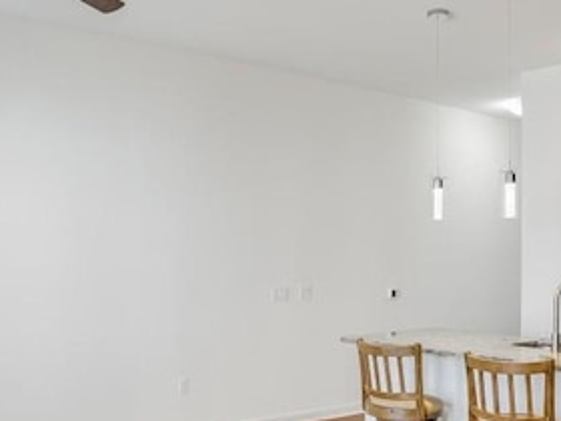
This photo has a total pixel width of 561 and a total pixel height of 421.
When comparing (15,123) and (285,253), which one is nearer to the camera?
(15,123)

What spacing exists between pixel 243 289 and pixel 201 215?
2.39ft

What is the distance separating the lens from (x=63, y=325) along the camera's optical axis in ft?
16.4

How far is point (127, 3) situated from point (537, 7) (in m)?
2.58

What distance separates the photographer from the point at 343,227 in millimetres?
6791

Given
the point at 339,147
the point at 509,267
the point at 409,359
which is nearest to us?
the point at 409,359

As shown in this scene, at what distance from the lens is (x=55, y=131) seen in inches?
200

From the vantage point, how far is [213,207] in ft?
19.3

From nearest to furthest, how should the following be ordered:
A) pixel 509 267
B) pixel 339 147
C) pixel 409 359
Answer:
1. pixel 409 359
2. pixel 339 147
3. pixel 509 267

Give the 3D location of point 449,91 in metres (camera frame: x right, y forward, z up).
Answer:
(1.59, 7.13, 1.12)

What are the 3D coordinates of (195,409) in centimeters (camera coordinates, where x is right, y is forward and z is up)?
(-68, 566, -159)

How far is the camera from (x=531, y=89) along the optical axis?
6252 mm

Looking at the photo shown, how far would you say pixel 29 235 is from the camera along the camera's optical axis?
4.91 meters

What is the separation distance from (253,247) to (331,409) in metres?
1.70

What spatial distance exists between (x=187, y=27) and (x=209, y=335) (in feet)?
7.80

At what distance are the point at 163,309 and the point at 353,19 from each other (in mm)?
2524

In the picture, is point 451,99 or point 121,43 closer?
point 121,43

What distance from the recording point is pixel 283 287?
6.30 m

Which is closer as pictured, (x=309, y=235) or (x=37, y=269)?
(x=37, y=269)

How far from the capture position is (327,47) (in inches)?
225

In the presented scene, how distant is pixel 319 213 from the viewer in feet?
21.7

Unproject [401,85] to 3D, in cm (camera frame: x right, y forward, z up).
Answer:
(111, 694, 115)

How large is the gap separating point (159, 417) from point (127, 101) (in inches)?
95.1
